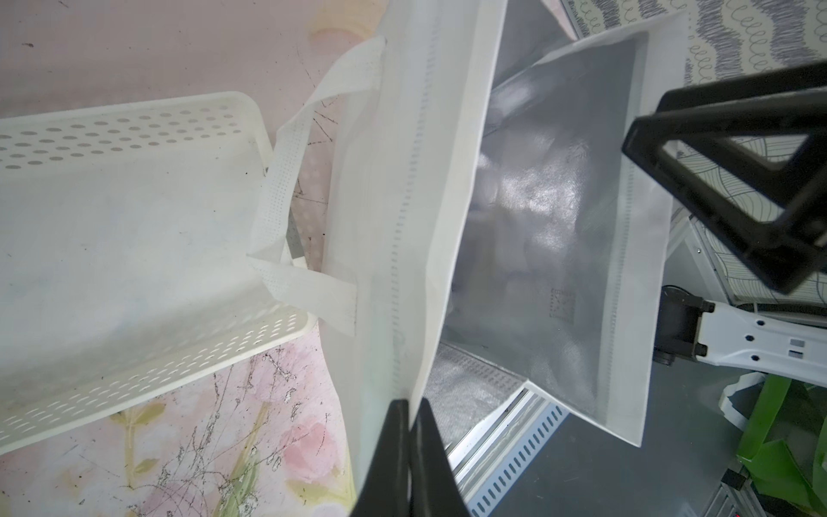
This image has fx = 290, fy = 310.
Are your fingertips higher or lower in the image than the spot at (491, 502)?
higher
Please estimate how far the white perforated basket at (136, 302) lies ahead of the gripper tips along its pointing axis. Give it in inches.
around 7.1 inches
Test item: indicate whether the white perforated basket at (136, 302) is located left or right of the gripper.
left
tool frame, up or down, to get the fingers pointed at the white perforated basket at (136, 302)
down
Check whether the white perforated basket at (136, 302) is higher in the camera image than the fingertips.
yes
